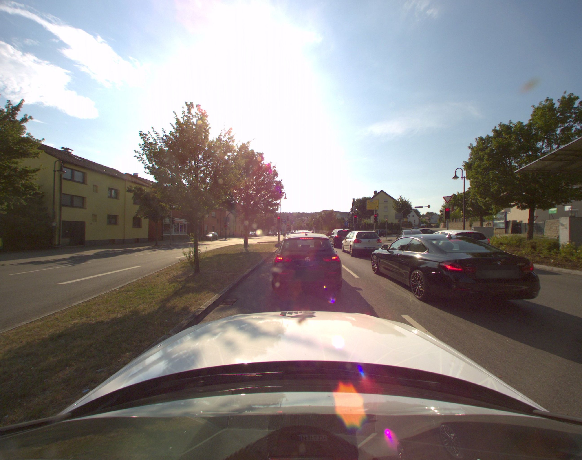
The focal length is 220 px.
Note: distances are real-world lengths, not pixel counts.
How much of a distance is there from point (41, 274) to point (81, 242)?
49.7 feet

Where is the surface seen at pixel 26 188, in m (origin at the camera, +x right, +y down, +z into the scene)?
(-15.08, -2.23, 12.24)

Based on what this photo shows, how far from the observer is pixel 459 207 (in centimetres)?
2510

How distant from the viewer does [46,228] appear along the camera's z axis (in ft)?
57.0

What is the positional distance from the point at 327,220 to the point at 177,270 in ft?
181

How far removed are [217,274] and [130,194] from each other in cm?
2512

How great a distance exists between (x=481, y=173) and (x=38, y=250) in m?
31.2

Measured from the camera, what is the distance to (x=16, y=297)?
5095 millimetres

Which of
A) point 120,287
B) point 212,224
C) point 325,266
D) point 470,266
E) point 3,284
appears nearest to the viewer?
point 470,266

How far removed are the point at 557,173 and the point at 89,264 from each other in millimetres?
22828

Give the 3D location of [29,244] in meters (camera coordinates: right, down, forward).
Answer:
(-20.22, 1.17, 16.57)

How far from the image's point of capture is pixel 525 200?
42.2 ft

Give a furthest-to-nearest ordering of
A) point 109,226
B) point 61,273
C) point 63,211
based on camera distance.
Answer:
point 109,226, point 63,211, point 61,273

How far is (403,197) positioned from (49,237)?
63.9m

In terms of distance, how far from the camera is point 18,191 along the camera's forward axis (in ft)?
38.5

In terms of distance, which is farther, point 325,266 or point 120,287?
point 120,287

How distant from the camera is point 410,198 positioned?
55592mm

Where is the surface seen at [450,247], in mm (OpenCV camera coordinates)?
(3963, 467, 5540)

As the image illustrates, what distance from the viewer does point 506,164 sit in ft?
41.8

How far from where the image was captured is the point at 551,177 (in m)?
11.6

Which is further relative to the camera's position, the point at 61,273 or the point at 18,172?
the point at 18,172

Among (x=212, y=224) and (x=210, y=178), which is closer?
(x=210, y=178)

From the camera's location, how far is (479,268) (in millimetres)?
3894
